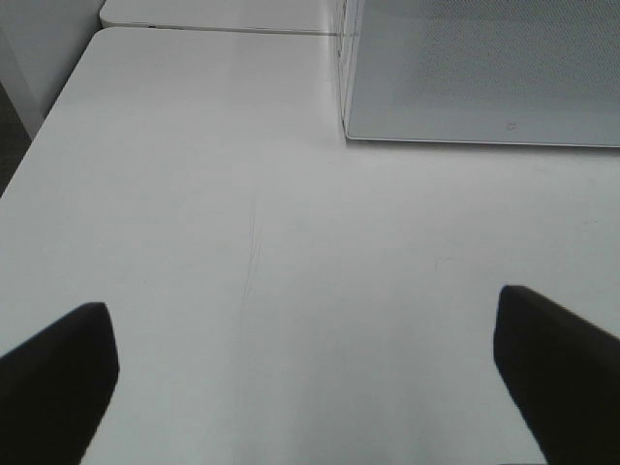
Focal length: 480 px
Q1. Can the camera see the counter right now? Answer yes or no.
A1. yes

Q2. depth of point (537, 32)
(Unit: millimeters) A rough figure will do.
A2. 441

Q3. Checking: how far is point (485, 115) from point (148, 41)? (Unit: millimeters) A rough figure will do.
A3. 496

